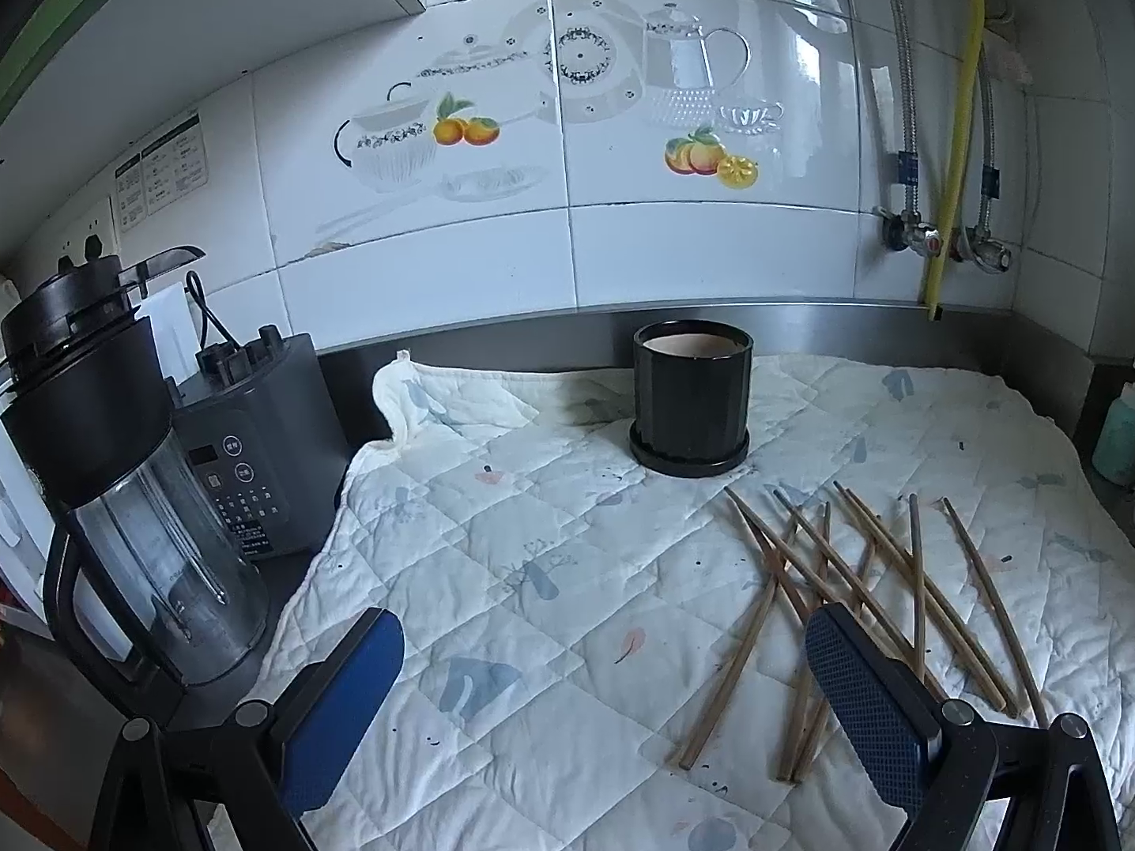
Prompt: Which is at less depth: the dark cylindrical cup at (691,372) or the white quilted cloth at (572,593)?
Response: The white quilted cloth

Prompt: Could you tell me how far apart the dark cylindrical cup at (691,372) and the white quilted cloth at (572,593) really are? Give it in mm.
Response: 192mm

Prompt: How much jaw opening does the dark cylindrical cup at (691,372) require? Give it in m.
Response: 0.098m

